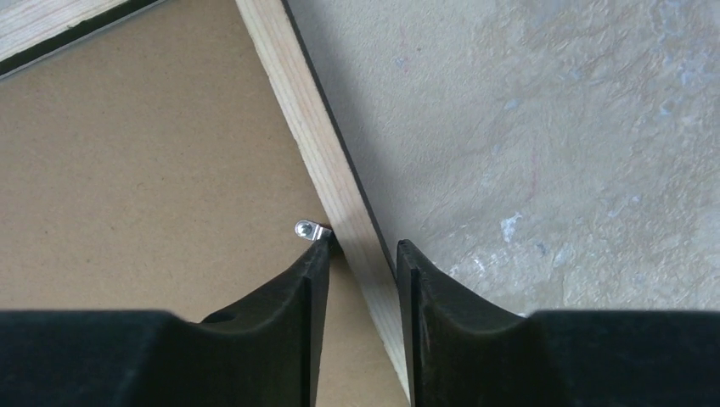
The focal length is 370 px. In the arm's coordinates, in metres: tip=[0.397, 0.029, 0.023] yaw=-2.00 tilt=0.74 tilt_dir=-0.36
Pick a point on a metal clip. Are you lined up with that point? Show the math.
Metal clip: at (307, 230)
Spot straight below the gripper: (362, 247)
Offset right in the picture ≈ -0.024 m
Offset up in the picture ≈ 0.004 m
Picture right, in the arm's axes = (cos(yaw), sin(yaw)) = (cos(-2.00), sin(-2.00)) = (-0.416, -0.909)
Picture up, in the arm's axes = (-sin(yaw), cos(yaw)) = (0.909, -0.416)
Move = offset right × picture right + offset up × picture up = -0.024 × (-0.416, -0.909) + 0.004 × (0.909, -0.416) = (0.014, 0.020) m
Goal = tip + move = (0.397, 0.029) + (0.014, 0.020) = (0.411, 0.049) m
Length of the move = √(0.014² + 0.020²) = 0.024 m
Lined up (within 0.02 m)? 0.024 ≥ 0.02, so no
